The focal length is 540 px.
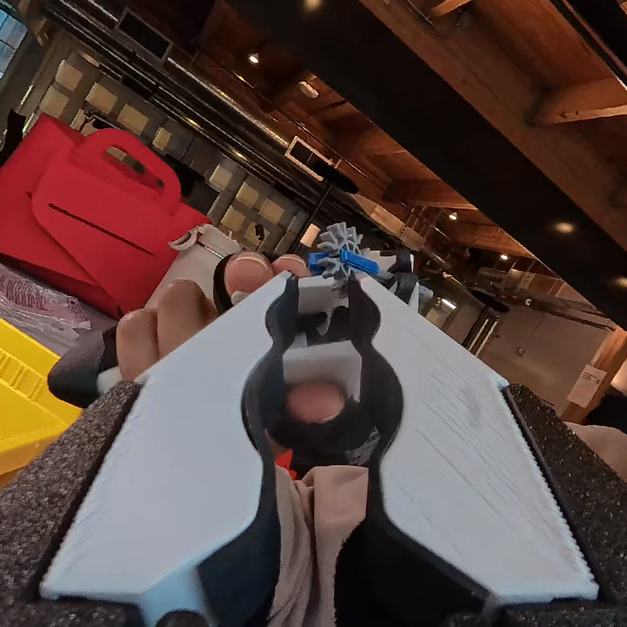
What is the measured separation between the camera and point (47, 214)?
0.928 metres

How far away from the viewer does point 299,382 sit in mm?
214

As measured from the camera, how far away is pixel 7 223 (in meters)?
0.928

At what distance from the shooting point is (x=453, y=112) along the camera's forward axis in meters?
4.361

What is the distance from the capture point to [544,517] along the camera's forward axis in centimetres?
7.0

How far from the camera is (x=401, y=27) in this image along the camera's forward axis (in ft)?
13.130

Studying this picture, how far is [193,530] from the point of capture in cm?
7.0

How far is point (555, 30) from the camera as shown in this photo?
374.7cm

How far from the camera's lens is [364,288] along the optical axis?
0.126 m
